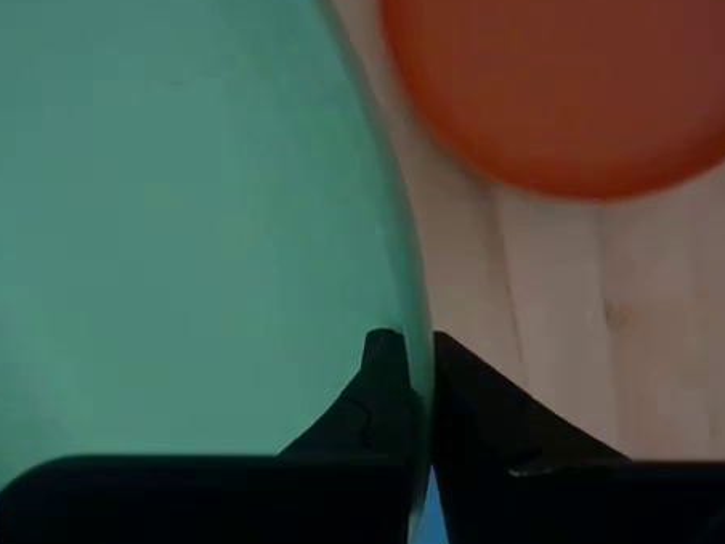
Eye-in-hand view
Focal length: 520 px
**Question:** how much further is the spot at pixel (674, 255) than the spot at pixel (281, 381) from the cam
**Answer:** 12.5 centimetres

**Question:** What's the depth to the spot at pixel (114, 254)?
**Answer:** 15.2 centimetres

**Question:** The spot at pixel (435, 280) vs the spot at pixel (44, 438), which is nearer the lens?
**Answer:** The spot at pixel (44, 438)

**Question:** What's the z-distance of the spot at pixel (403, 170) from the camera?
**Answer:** 27.0 centimetres

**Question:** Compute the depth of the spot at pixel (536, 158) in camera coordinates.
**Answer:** 24.7 centimetres

